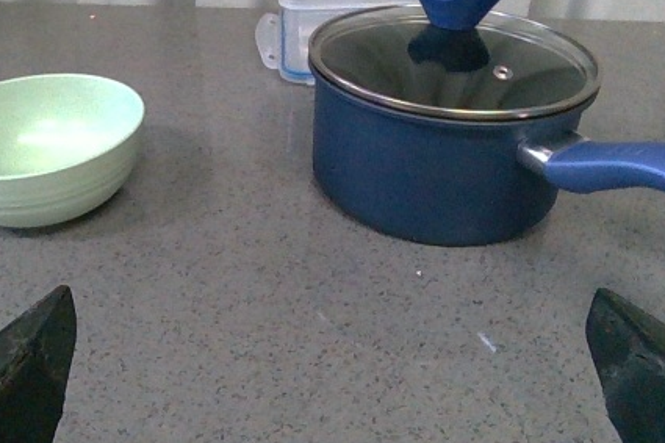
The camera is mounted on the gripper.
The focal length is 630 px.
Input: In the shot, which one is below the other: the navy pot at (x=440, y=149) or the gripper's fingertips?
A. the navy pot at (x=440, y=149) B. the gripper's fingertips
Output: B
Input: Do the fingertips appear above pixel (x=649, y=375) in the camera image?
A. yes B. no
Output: A
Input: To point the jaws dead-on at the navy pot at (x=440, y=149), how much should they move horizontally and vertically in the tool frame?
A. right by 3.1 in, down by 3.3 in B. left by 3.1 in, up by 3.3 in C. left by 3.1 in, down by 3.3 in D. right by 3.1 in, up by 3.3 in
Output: A
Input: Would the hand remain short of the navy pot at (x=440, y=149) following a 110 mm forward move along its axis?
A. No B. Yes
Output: B
